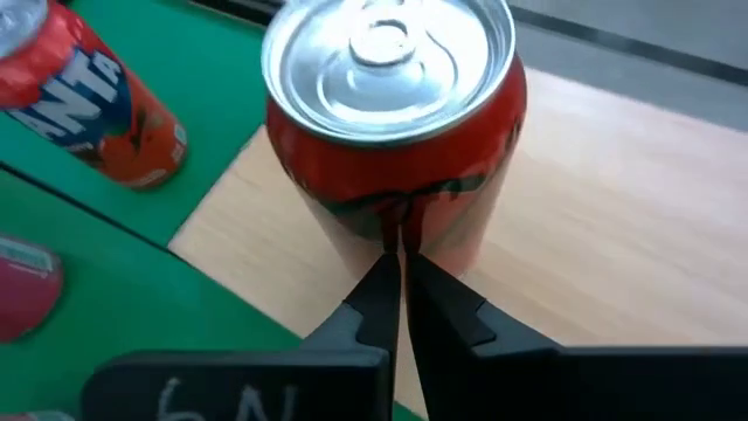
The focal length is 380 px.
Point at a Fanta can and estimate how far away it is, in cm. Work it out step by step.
Pixel: (99, 111)
Edges: (53, 143), (111, 50)
Apparent size = √((111 − 53)² + (143 − 50)²) = 110 px
Actual size ≈ 6.3 cm
Distance = focal length × actual size ÷ apparent size = 380 × 6.3 ÷ 110 = 21.8 cm
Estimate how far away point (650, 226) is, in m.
0.178
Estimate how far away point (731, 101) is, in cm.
113.6
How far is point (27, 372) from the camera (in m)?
0.238
